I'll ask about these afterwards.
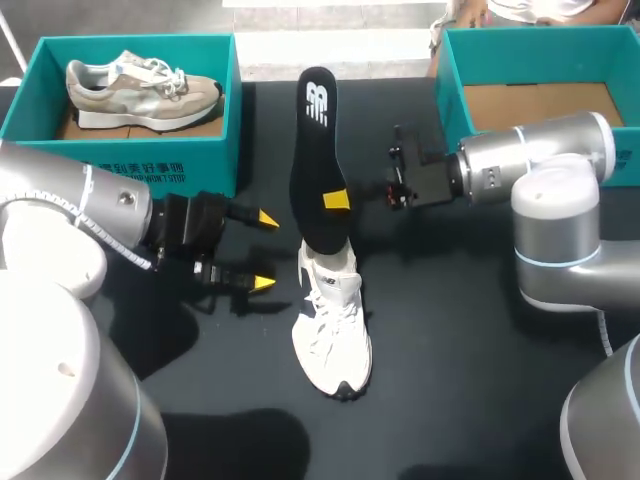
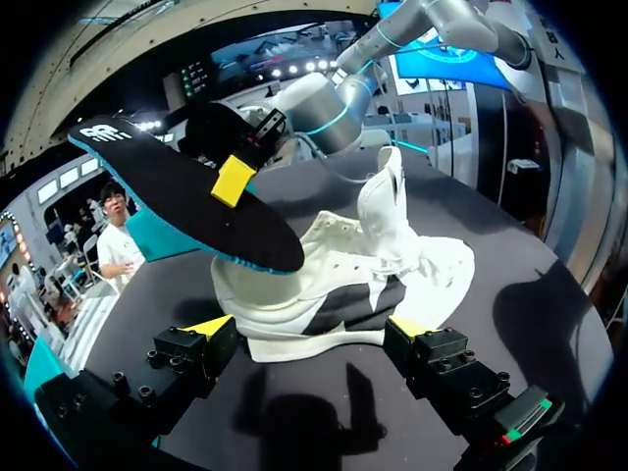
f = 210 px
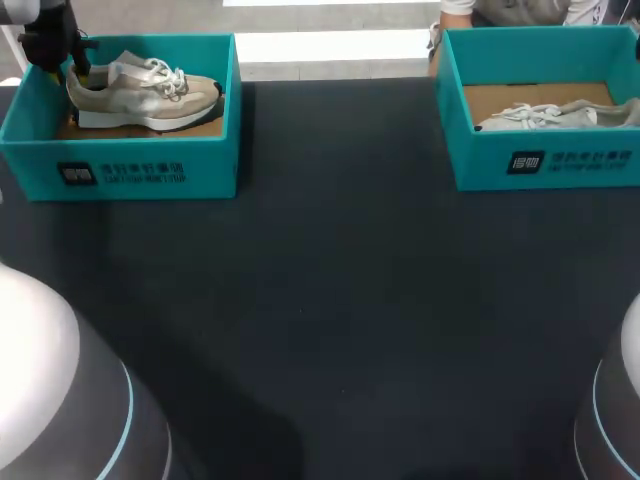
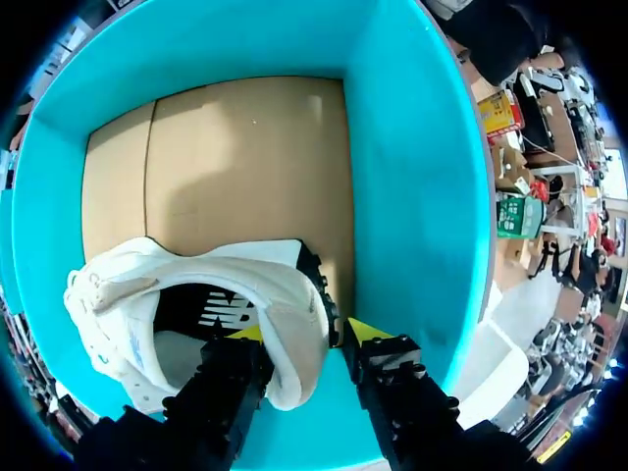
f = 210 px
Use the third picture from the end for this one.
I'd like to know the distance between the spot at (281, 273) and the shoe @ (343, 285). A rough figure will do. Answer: About 2 inches apart.
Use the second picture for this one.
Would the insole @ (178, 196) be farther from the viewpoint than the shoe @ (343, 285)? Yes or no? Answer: No.
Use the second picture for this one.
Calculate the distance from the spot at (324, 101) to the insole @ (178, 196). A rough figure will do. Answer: About 12 inches apart.
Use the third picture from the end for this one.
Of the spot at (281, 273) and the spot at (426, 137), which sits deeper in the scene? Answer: That's the spot at (426, 137).
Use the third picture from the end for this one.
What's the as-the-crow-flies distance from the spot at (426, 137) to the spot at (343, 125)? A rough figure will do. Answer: Around 168 inches, point to point.
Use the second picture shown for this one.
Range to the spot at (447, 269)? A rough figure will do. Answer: 7 inches from the camera.
